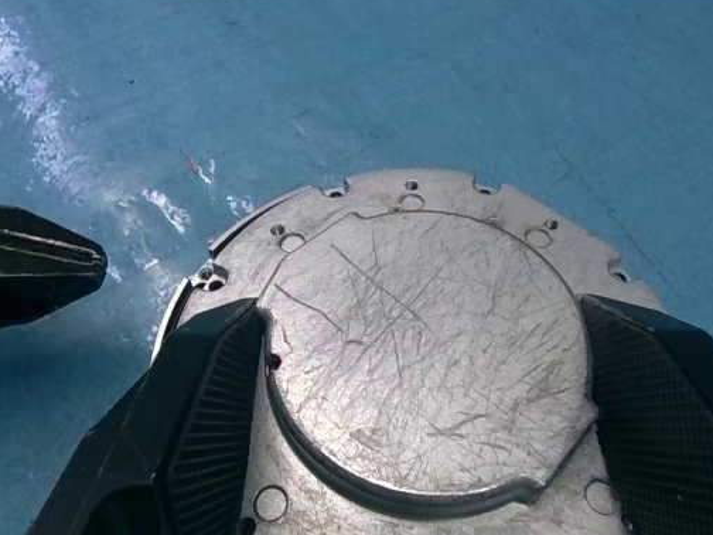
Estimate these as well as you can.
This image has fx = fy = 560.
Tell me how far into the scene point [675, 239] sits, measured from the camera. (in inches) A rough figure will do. 7 inches
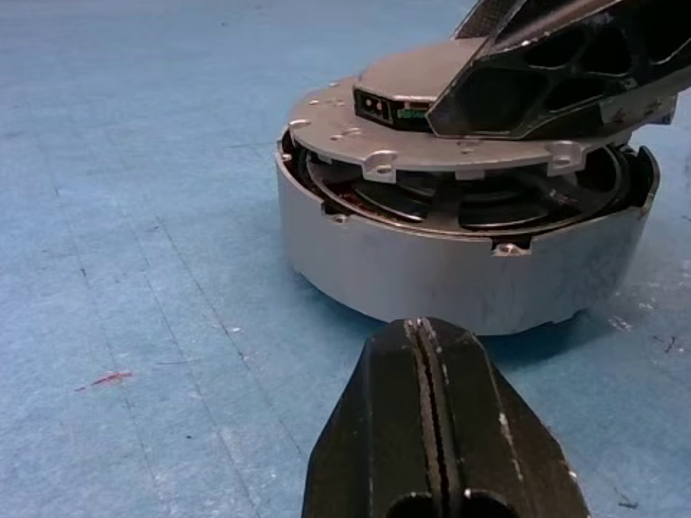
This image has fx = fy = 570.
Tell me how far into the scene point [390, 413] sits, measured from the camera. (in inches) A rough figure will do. 3 inches
